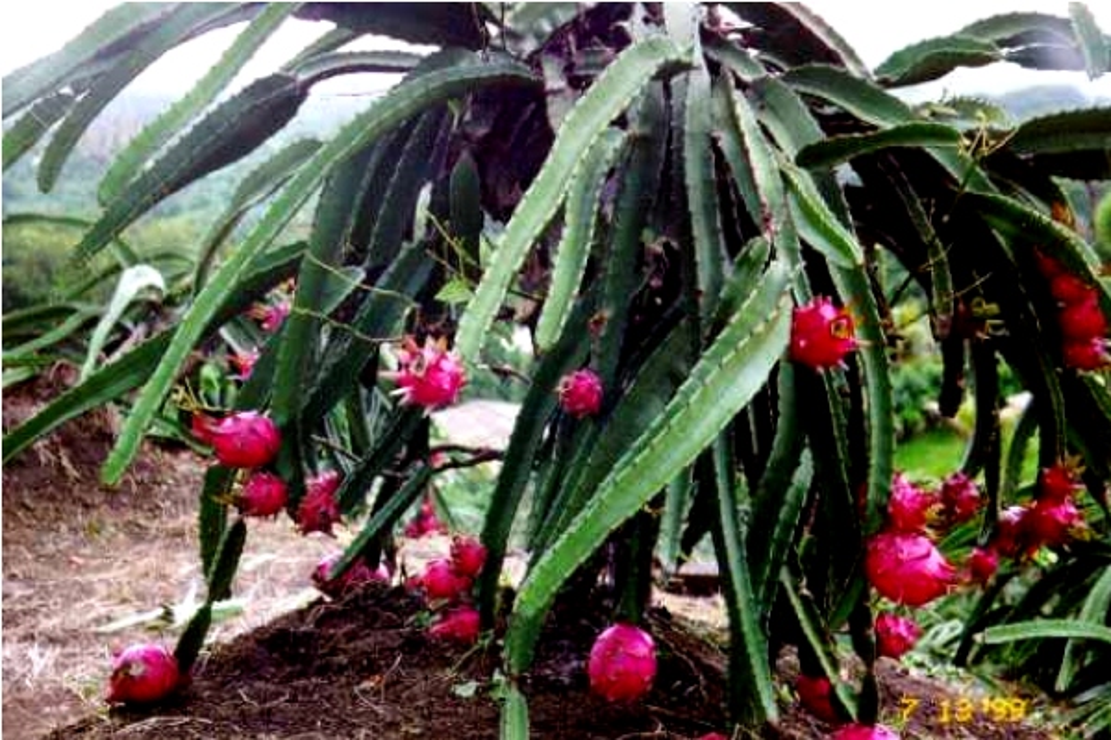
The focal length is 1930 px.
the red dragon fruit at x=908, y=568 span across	0.08 metres.
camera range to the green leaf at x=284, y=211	2.47 metres.
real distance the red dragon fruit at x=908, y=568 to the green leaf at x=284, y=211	0.90 metres.
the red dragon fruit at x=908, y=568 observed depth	2.25 metres.
